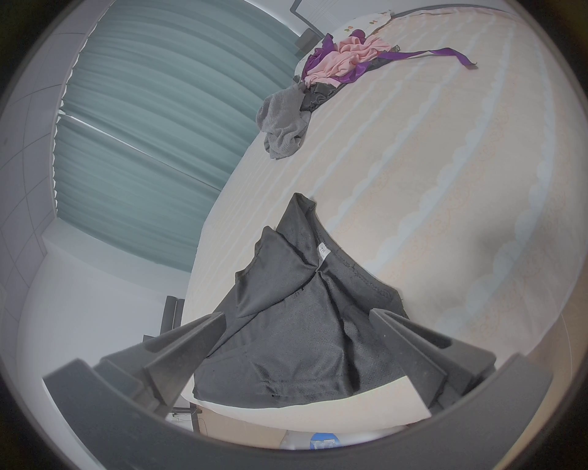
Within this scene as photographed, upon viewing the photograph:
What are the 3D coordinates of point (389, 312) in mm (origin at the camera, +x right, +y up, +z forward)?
(53, -43, 75)

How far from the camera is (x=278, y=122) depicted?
1.084 ft

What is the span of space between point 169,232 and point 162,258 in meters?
0.612

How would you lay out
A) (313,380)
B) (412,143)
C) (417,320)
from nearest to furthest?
(417,320) → (313,380) → (412,143)

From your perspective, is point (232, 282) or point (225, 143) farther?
point (225, 143)

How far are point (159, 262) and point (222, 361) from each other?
276.5 cm

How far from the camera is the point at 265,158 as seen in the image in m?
0.558

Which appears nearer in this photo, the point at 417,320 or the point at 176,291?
the point at 417,320

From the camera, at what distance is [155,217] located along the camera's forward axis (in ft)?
5.321

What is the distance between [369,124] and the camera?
0.198 metres

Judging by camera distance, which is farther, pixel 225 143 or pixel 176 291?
pixel 176 291

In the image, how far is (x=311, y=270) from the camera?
0.558 ft

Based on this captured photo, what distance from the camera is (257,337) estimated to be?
0.197 metres

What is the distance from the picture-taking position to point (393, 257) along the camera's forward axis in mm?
121

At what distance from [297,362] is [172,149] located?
1.905m

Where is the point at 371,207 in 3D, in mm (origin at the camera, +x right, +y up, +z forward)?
(82, 29, 157)

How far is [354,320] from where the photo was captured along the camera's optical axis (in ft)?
0.377

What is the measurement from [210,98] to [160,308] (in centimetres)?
266.3

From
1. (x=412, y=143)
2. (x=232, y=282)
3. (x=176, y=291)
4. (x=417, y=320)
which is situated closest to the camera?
(x=417, y=320)

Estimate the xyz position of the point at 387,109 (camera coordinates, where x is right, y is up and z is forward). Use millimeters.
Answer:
(141, 189, 177)

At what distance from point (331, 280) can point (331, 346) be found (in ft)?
0.201

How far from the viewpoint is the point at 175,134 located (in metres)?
1.144

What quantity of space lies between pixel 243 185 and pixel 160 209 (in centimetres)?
170.6
